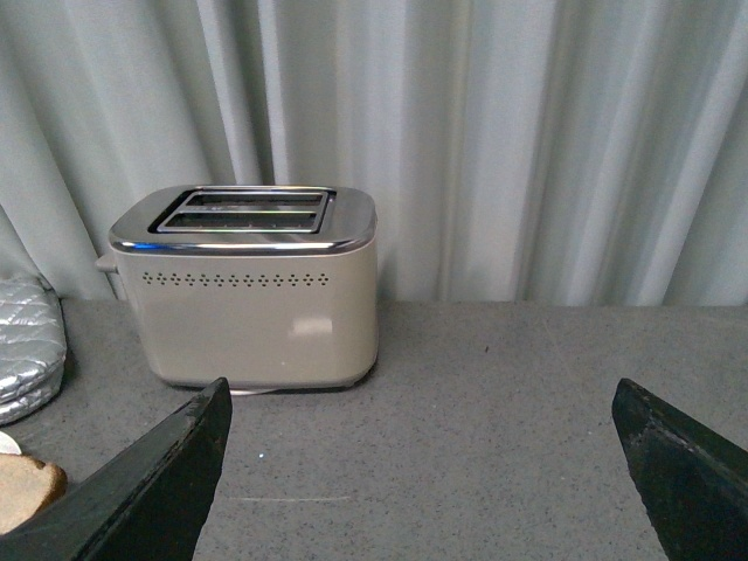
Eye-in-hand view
After a horizontal flip (left swapped with right), which half of the image would the toaster be in, left or right?
Right.
Would swinging the camera left bring the toaster closer to the middle of the image?
Yes.
